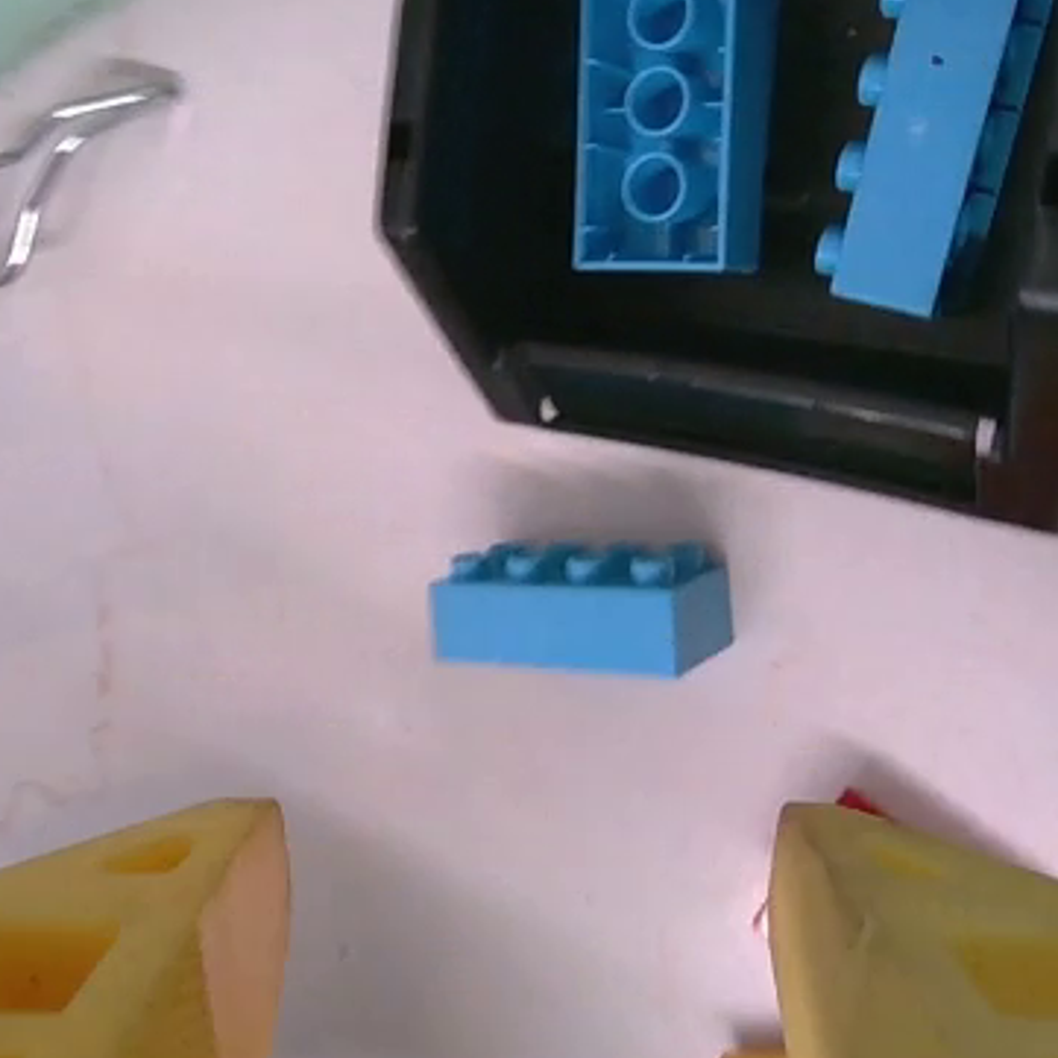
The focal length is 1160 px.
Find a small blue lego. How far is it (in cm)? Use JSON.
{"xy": [625, 608], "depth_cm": 24.6}
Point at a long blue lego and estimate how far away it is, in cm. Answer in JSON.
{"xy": [971, 7], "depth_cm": 19.7}
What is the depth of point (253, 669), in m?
0.353
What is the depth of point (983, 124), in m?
0.200
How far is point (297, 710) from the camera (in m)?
0.345
